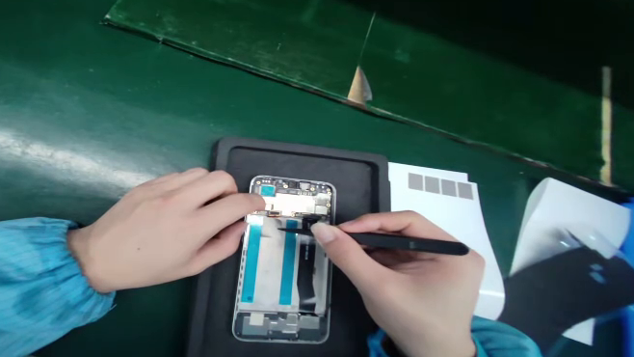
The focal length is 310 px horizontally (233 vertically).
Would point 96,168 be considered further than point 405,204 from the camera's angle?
No

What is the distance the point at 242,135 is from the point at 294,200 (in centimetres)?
8.8

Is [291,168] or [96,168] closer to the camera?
[96,168]

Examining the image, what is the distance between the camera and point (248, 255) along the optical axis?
9.75 inches

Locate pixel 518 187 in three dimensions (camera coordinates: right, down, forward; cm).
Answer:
(19.5, 0.7, 41.9)

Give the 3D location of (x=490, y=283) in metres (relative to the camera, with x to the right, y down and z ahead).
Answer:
(0.135, 0.115, 0.343)

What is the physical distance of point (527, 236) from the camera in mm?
401

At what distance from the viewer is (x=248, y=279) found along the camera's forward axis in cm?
24.7

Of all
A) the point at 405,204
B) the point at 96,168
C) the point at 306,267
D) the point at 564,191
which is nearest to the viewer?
the point at 96,168

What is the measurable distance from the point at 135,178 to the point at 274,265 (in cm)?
14.5

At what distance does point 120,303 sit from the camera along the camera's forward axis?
0.201 metres

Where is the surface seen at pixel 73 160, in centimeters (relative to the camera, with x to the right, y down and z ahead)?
(-18.9, -1.7, 19.6)

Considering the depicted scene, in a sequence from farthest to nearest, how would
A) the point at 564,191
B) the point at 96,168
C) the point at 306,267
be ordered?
the point at 564,191 → the point at 306,267 → the point at 96,168

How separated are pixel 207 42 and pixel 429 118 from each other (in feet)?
0.792

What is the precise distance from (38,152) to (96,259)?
0.414 ft

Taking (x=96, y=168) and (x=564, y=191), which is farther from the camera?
(x=564, y=191)

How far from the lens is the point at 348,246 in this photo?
0.228 meters

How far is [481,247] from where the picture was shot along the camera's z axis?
350mm

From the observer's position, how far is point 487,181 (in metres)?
0.399

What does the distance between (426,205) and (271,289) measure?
17.8 cm

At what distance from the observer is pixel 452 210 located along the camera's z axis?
1.173 feet

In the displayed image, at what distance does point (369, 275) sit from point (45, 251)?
19.9cm

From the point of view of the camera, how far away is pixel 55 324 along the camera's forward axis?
13.7 centimetres
